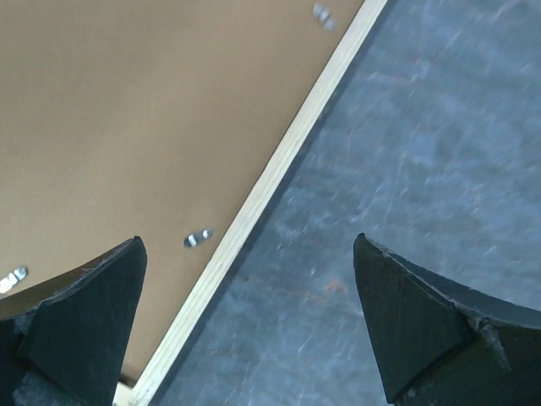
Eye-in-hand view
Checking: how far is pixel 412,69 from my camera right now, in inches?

12.2 inches

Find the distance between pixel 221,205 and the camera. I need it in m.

0.272 meters

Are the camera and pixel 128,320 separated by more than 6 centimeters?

yes

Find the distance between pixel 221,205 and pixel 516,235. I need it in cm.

24.8 centimeters

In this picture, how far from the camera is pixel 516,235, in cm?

31.5 centimeters

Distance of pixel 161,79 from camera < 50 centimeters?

yes

